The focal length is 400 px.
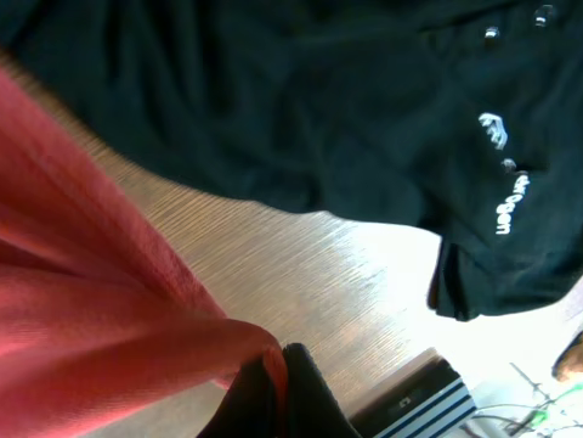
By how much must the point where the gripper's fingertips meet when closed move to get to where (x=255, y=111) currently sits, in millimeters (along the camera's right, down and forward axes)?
(-14, -87, 97)

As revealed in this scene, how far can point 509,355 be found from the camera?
36.5cm

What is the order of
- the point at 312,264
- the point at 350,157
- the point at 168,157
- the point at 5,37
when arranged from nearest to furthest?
the point at 5,37 → the point at 168,157 → the point at 350,157 → the point at 312,264

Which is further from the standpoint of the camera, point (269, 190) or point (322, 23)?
point (269, 190)

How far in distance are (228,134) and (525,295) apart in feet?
0.888

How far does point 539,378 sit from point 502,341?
1618mm

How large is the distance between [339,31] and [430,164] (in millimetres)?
102

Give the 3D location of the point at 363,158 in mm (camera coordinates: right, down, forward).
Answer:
(41, -34, 227)

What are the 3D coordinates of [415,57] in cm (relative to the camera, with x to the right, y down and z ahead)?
(6.3, -8.2, 20.2)

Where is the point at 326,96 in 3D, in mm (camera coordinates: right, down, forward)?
(18, -64, 206)

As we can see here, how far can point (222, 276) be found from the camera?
0.242 meters

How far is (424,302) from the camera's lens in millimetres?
304

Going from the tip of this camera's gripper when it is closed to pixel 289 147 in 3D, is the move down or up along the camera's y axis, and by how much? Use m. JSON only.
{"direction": "up", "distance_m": 0.071}

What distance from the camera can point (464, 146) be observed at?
239mm

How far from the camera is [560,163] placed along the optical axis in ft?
0.892

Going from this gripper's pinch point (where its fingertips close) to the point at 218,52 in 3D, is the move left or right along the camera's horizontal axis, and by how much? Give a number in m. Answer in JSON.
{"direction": "left", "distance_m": 0.029}

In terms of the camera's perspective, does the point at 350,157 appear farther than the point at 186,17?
Yes

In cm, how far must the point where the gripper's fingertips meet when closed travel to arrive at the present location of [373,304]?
20.7

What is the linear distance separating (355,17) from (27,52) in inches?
5.46

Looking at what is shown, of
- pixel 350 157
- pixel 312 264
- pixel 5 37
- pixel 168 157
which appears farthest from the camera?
pixel 312 264

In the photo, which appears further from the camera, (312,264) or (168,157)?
(312,264)

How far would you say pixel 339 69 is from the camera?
19.8 centimetres

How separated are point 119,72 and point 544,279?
1.095 feet

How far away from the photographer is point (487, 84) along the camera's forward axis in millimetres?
237

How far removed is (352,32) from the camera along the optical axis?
18.1 centimetres

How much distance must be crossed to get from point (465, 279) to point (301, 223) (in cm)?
13.8

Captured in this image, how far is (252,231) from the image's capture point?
0.776 feet
